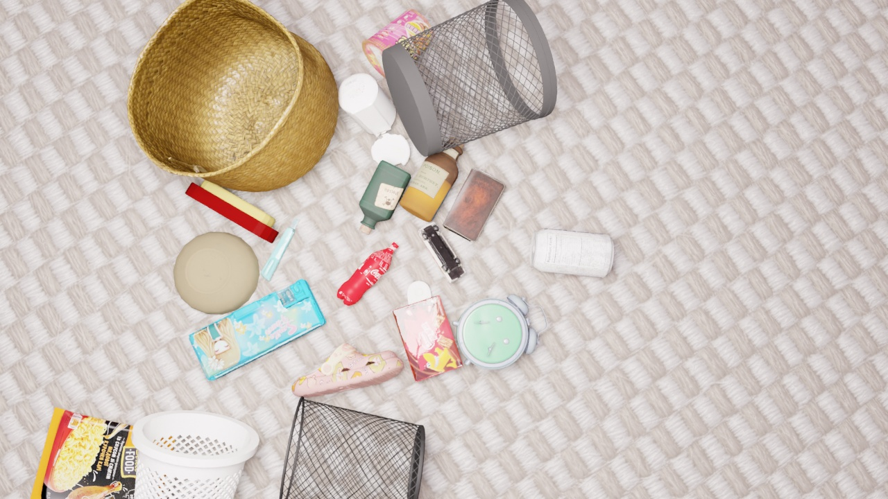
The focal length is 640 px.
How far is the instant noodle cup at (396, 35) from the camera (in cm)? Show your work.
Opposite edges: (418, 11), (370, 63)
Real size across the view ≈ 12.9 cm
Size in pixels = sqrt((418 - 370)^2 + (63 - 11)^2) = 71 px
Distance = focal length * real size / size in pixels = 640 * 12.9 / 71 = 116.3 cm
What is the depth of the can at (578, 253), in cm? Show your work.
Opposite edges: (533, 249), (613, 257)
Real size across the view ≈ 14.4 cm
Size in pixels = sqrt((613 - 533)^2 + (257 - 249)^2) = 80 px
Distance = focal length * real size / size in pixels = 640 * 14.4 / 80 = 115.2 cm
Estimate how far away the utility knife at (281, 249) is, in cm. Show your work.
Opposite edges: (297, 219), (264, 279)
Real size across the view ≈ 12.5 cm
Size in pixels = sqrt((297 - 264)^2 + (279 - 219)^2) = 68 px
Distance = focal length * real size / size in pixels = 640 * 12.5 / 68 = 117.6 cm
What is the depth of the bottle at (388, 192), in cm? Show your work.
Opposite edges: (397, 166), (364, 232)
Real size across the view ≈ 13.2 cm
Size in pixels = sqrt((397 - 364)^2 + (232 - 166)^2) = 74 px
Distance = focal length * real size / size in pixels = 640 * 13.2 / 74 = 114.2 cm
